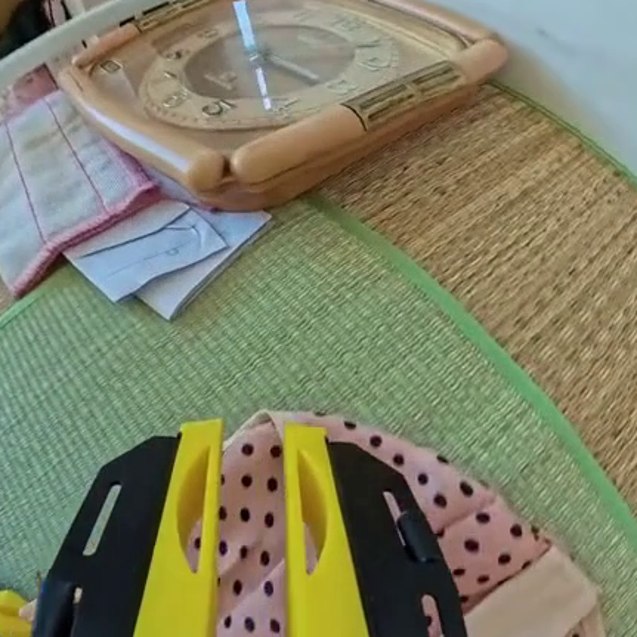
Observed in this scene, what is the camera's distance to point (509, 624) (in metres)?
0.15

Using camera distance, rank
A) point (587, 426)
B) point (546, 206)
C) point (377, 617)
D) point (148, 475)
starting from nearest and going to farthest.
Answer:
point (377, 617)
point (148, 475)
point (587, 426)
point (546, 206)

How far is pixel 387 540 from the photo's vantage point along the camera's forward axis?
2.98 inches

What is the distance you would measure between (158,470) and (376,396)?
6.21 inches

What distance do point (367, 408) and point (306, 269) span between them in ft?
0.33

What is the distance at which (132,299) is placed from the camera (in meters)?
0.27

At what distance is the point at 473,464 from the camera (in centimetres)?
20.6

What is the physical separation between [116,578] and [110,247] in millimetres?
276

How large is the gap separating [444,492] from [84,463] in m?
0.20

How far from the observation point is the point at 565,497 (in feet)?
0.64

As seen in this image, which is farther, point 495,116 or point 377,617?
point 495,116

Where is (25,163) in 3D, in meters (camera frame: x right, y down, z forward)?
(-0.278, -0.175, 0.342)

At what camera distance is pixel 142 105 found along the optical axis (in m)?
0.34

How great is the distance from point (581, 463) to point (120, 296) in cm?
30.1

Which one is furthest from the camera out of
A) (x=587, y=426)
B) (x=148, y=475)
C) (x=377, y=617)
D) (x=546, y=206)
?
(x=546, y=206)

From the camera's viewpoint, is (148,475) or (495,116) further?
(495,116)

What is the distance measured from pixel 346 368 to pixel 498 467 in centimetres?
10.1

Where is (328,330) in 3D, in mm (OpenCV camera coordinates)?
(6, 7, 249)

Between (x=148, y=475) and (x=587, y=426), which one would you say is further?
(x=587, y=426)

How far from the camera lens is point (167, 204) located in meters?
0.31

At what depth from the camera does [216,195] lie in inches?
10.39

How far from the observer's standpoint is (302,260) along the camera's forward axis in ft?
0.90

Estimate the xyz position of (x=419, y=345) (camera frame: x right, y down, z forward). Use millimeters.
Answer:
(59, 14, 242)
